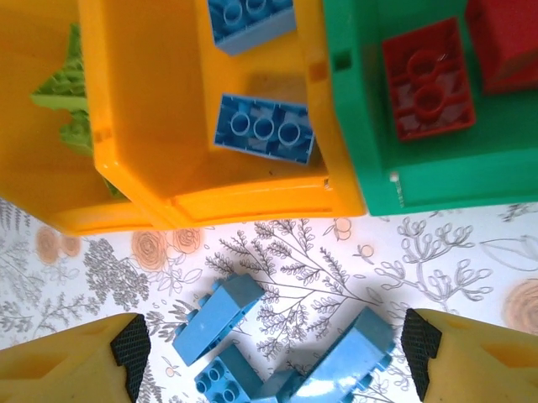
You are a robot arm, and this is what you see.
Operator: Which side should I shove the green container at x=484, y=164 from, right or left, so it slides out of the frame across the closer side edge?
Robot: Left
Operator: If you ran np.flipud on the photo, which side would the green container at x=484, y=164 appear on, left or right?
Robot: Right
